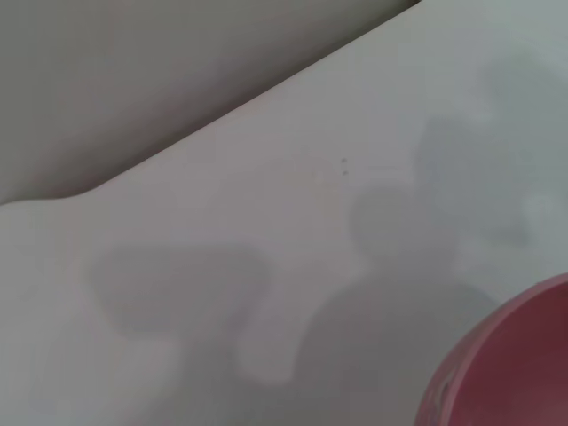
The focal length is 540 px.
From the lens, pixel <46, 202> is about 0.35 m away.
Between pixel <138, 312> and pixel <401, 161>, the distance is 0.20 m.
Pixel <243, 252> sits 0.33 m from the camera.
